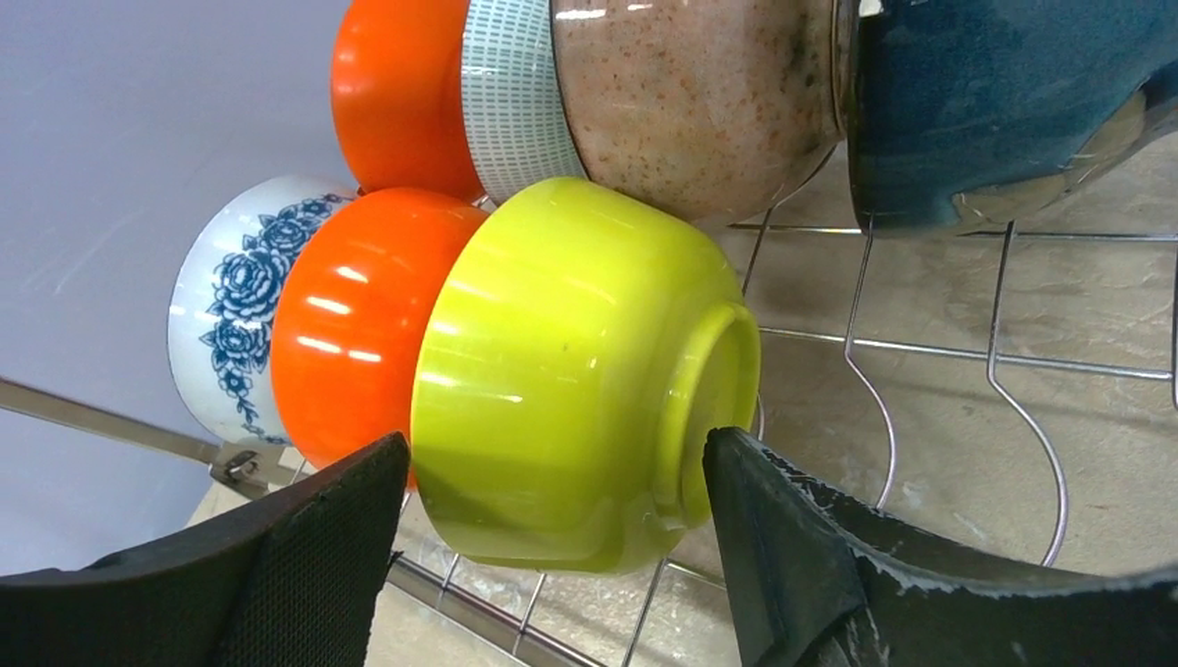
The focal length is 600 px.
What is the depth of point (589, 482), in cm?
12.4
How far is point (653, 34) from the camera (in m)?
0.15
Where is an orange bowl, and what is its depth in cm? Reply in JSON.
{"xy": [374, 264], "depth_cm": 17.7}
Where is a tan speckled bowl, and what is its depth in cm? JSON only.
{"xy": [698, 79], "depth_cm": 14.9}
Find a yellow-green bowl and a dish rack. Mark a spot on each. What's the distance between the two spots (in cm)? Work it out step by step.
Yellow-green bowl: pixel (591, 360), depth ≈ 12.3 cm
Dish rack: pixel (427, 575), depth ≈ 28.2 cm
Offset in the image plane ≈ 13.4 cm
Depth offset = 28.2 - 12.3 = 15.9 cm
Distance = √(offset in the image plane² + depth offset²) = √(13.4² + 15.9²) = 20.8 cm
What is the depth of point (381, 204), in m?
0.19
